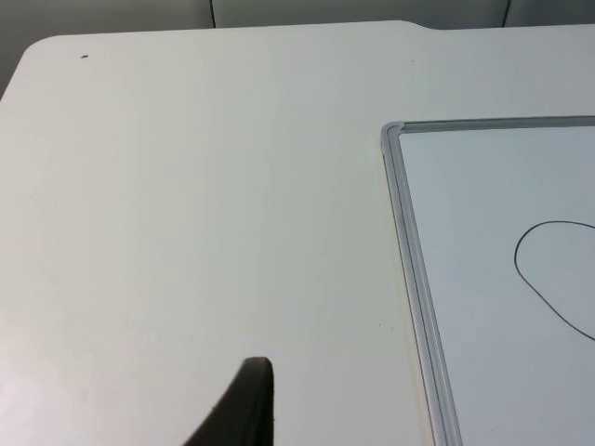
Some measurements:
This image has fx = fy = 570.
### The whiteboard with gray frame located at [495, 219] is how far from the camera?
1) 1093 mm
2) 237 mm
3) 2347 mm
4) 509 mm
4

